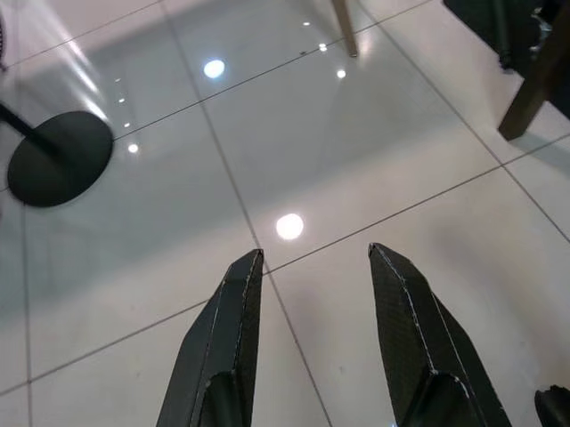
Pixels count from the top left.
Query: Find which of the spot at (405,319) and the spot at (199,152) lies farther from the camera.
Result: The spot at (199,152).
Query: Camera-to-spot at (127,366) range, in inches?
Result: 30.9 in.
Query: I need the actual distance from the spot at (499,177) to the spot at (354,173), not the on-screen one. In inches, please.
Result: 12.5 in.
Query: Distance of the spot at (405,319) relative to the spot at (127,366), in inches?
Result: 33.7 in.
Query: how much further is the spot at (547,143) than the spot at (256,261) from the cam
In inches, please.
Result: 28.3 in.
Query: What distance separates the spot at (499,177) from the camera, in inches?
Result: 31.8 in.
